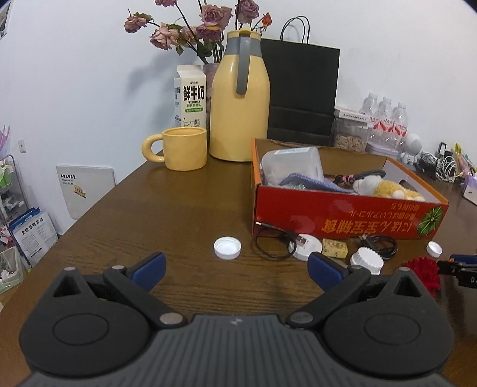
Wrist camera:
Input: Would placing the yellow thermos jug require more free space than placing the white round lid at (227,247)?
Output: Yes.
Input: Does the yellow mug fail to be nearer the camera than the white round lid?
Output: Yes.
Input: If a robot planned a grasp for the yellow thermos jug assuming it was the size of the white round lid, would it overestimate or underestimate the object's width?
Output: Underestimate.
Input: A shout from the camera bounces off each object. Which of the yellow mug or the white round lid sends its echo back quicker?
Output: The white round lid.
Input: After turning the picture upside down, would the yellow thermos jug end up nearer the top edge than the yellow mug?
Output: No.
